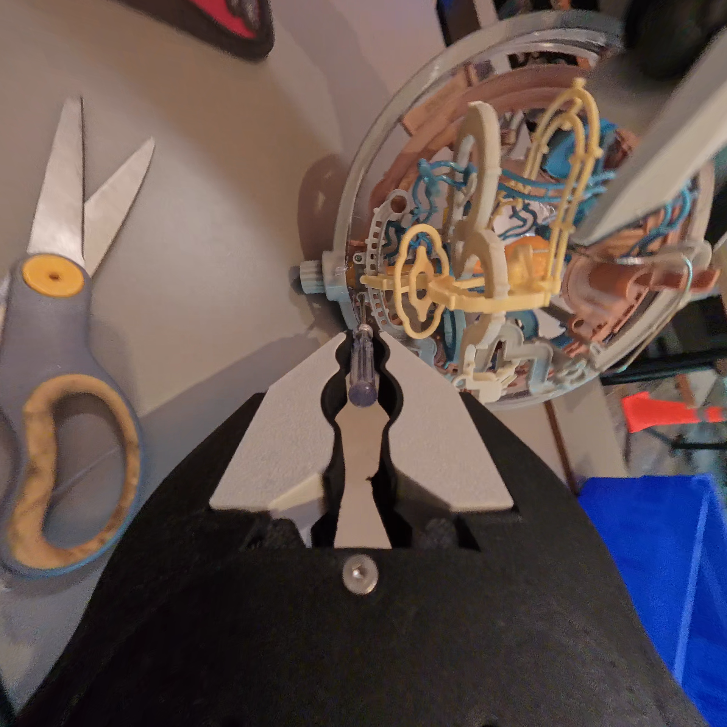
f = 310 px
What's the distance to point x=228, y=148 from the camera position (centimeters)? 18.7 cm
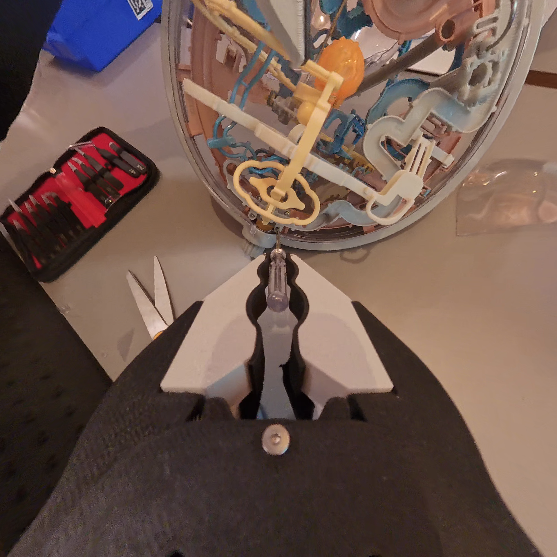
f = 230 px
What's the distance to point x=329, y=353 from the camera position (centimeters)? 7.3 cm
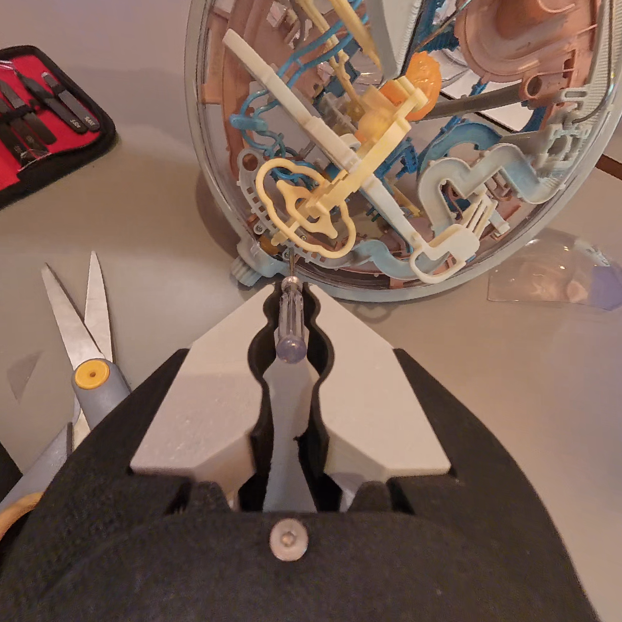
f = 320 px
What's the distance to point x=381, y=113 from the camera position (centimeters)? 12.6 cm
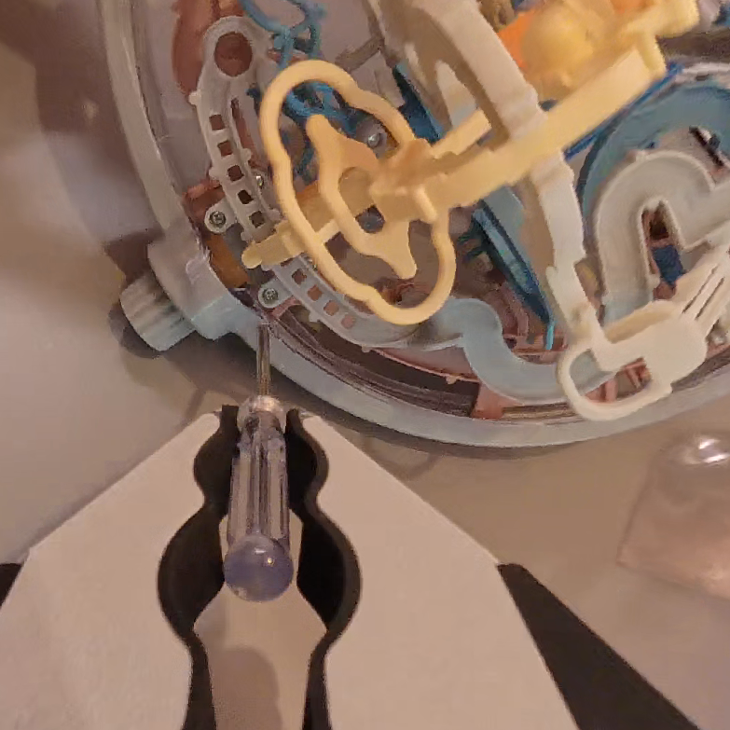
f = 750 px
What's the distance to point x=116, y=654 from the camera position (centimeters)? 7.4 cm
